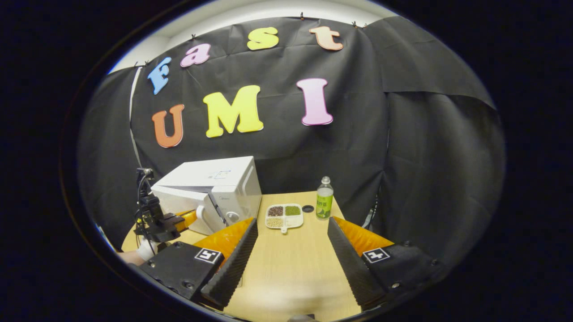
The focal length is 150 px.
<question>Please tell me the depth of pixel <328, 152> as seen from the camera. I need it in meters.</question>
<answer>0.795</answer>
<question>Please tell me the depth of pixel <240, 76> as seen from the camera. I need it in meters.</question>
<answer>0.645</answer>
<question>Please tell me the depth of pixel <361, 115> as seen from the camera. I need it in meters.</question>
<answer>0.697</answer>
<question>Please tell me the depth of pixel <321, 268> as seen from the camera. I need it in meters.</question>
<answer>0.321</answer>
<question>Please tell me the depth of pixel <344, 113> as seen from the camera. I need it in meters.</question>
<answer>0.704</answer>
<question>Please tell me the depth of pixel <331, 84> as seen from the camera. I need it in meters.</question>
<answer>0.641</answer>
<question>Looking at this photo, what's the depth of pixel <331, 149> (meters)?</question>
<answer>0.787</answer>
